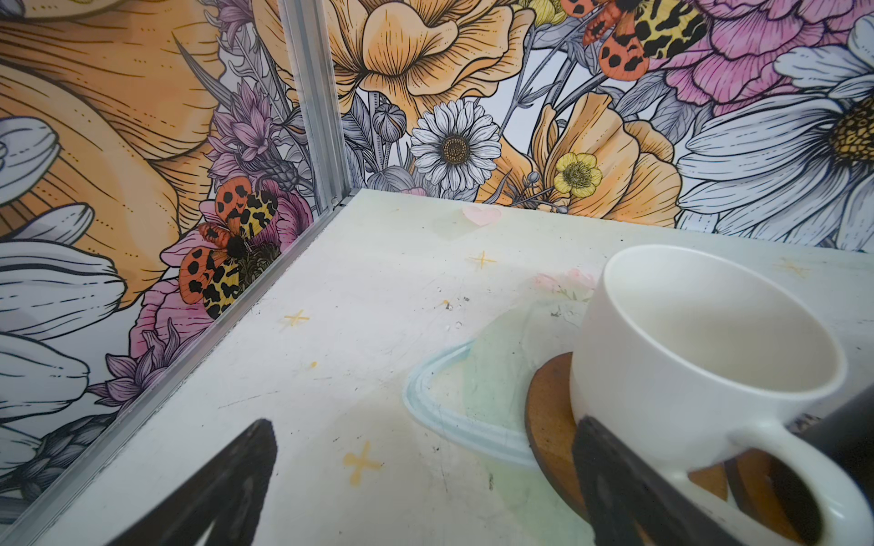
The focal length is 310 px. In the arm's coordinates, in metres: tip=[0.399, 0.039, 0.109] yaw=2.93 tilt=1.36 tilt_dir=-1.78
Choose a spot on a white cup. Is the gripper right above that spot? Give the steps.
White cup: pixel (760, 355)
Going straight down, the gripper lands at: (428, 531)
Offset right in the picture ~ 0.147 m
Offset up in the picture ~ 0.040 m
Picture right, in the arm's axes = (cos(yaw), sin(yaw)) = (cos(2.93), sin(2.93)) = (-0.978, 0.210)
Picture up, in the arm's axes = (-sin(yaw), cos(yaw)) = (-0.210, -0.978)
Move = offset right * picture right + offset up * picture up = 0.147 * (-0.978, 0.210) + 0.040 * (-0.210, -0.978) = (-0.152, -0.008) m
Target = tip + move = (0.399, 0.039) + (-0.152, -0.008) = (0.247, 0.031) m
Distance to move = sqrt((-0.152)**2 + (-0.008)**2) = 0.152 m
Lined up (within 0.02 m)? 0.152 >= 0.02, so no
